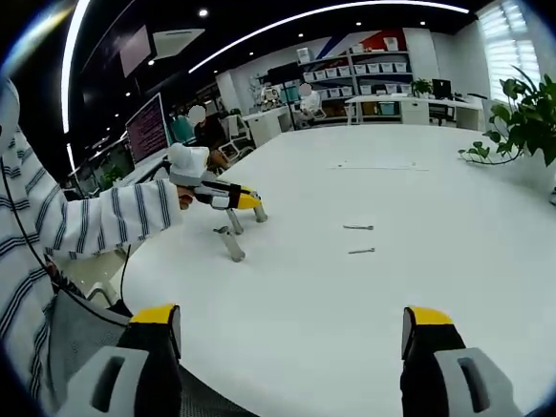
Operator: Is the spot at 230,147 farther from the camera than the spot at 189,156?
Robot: yep
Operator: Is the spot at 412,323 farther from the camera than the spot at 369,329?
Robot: nope
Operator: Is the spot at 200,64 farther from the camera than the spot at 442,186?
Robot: yep
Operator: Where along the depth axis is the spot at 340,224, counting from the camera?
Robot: about 0.348 m
